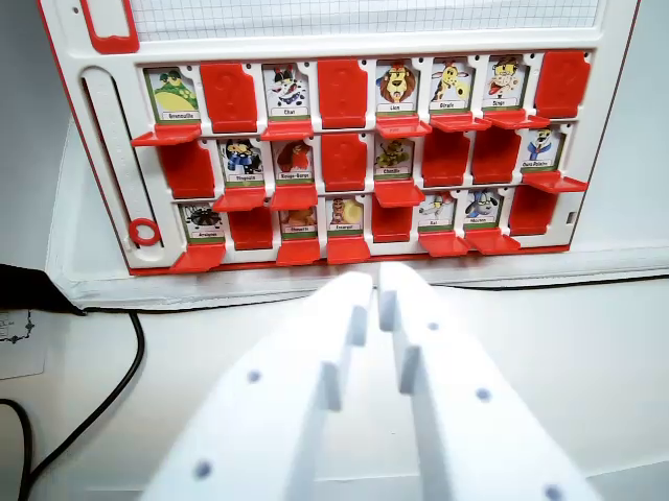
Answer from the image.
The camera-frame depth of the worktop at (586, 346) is 26.6 cm.
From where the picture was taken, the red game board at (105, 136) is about 21.1 cm away.
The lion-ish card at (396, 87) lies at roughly 21.3 cm from the camera.
